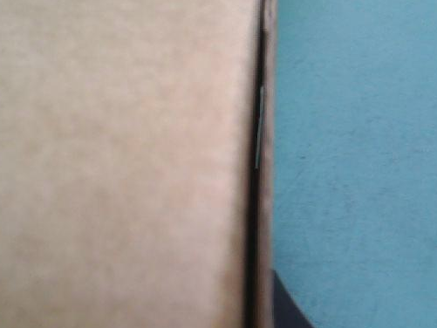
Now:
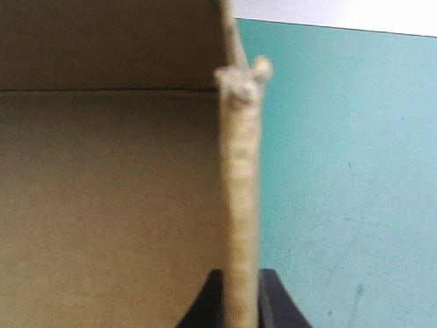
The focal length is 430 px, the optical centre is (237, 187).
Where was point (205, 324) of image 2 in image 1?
on the gripper
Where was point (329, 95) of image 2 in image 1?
out of view
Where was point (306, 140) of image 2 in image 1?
[359, 18]
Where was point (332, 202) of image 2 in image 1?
[419, 119]
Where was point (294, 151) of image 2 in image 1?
[339, 37]
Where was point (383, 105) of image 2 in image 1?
out of view
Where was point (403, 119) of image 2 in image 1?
out of view
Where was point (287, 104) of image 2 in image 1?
out of view
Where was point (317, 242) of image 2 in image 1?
[400, 189]
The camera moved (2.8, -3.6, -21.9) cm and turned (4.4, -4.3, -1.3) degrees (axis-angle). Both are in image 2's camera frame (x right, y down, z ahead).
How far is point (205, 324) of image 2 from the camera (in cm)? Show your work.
Same point in image 1: it moves with the camera, so can't triangulate
Depth ≈ 8.8 cm
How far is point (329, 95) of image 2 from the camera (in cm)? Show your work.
Same point in image 1: out of view, so can't triangulate
Depth ≈ 55.7 cm
